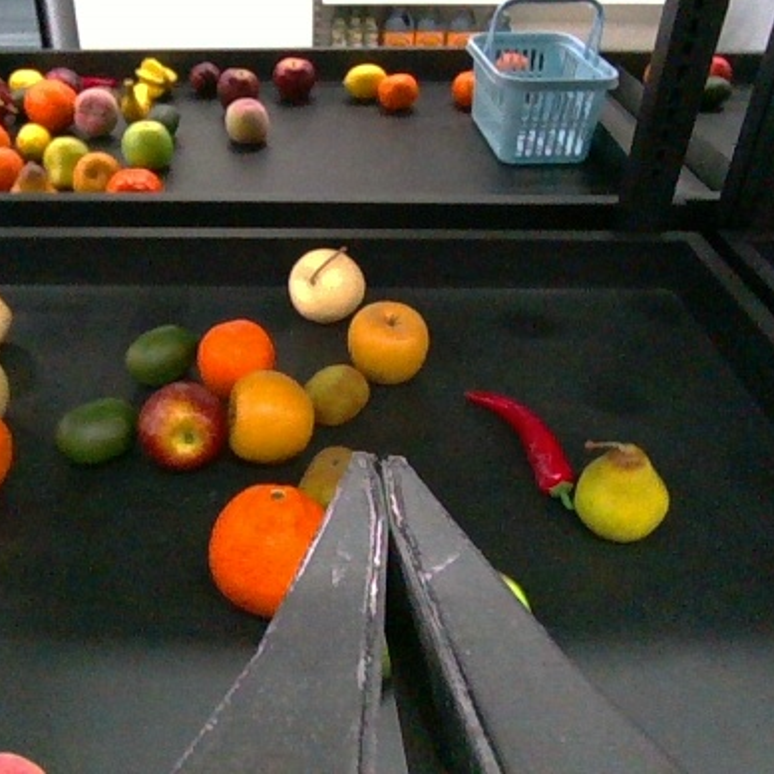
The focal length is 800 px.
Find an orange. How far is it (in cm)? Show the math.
Pixel: (269, 546)
Edges: (229, 600), (286, 486)
Size in pixels = sqrt((286 - 229)^2 + (600 - 486)^2) = 127 px
True size: about 9.4 cm
Distance from the camera = focal length * true size / size in pixels = 800 * 9.4 / 127 = 59.2 cm
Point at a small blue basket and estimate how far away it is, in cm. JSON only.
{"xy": [540, 94], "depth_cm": 132.5}
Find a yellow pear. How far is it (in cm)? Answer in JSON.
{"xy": [623, 494], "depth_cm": 65.6}
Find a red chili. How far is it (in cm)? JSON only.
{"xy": [536, 440], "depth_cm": 75.2}
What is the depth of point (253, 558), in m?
0.579
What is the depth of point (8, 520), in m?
0.693
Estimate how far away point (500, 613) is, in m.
0.071
